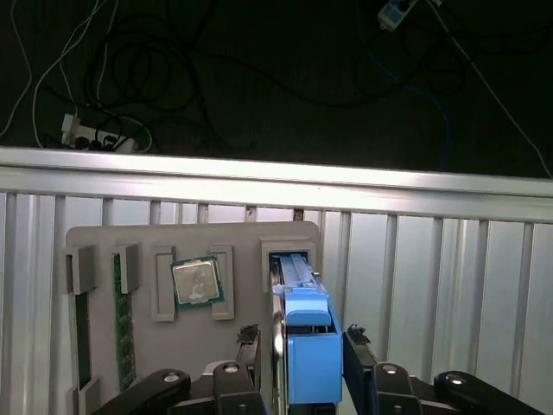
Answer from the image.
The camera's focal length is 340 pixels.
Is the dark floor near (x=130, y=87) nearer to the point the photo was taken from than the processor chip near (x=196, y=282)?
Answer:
No
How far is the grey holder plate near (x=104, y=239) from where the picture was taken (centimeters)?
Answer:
Approx. 27.2 centimeters
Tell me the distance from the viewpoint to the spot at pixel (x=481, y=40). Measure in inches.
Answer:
Approx. 42.9 inches
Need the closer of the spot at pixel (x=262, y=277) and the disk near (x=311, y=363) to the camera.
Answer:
The disk near (x=311, y=363)
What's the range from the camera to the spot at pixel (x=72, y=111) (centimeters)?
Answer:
Approx. 108.8 centimeters
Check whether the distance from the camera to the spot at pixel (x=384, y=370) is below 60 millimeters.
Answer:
No
